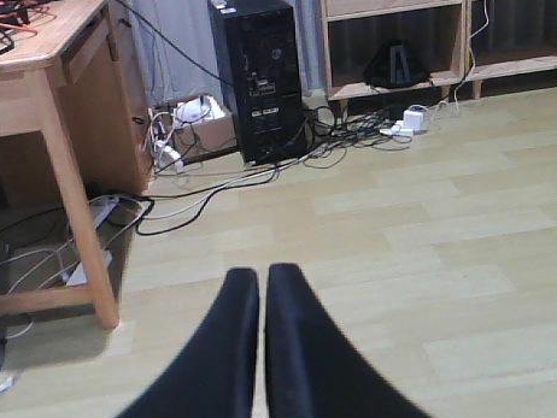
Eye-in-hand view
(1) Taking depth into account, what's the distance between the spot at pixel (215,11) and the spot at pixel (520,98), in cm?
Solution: 136.3 centimeters.
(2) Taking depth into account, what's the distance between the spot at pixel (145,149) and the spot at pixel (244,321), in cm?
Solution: 225.4 centimeters.
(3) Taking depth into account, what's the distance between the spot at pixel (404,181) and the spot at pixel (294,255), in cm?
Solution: 55.1 centimeters.
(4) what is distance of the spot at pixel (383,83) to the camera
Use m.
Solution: 2.541 meters.
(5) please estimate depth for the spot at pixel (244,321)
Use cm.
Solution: 9.4 centimeters.
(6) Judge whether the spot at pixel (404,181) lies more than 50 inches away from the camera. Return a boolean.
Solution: True
